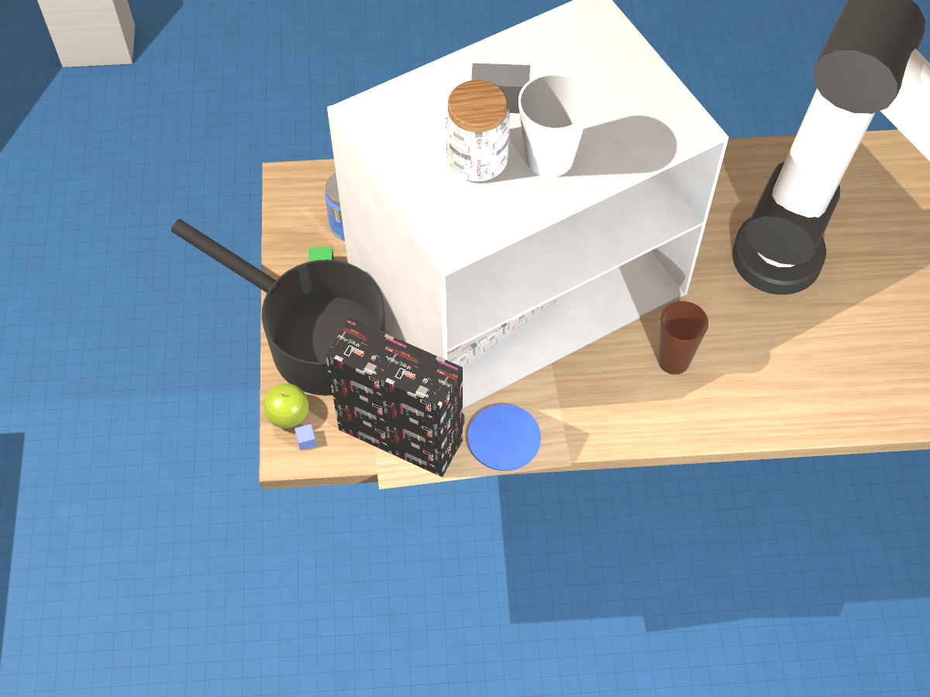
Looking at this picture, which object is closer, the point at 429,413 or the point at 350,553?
the point at 429,413

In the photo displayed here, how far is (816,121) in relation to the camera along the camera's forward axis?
1726mm

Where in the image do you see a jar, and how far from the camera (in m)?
[477,130], 1.571 m

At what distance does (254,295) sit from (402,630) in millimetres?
768

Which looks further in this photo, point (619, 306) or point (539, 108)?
point (619, 306)

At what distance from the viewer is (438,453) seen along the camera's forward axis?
5.903 ft

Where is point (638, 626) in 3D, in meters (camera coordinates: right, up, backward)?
(0.308, -0.493, -2.412)

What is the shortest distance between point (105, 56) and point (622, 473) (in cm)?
148.7

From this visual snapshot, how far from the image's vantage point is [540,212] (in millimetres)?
1635

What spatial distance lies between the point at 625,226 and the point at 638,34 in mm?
254

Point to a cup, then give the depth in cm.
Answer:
(552, 111), 164.8 cm

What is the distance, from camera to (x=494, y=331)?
192.8cm

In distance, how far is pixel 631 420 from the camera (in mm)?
1905

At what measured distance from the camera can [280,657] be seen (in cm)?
238.3

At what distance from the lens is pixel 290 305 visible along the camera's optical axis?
1976 mm

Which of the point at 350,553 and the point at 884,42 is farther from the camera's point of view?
the point at 350,553

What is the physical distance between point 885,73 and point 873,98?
45mm

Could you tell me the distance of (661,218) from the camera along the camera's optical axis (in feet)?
6.072

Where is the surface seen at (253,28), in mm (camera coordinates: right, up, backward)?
(-483, 733, -3116)
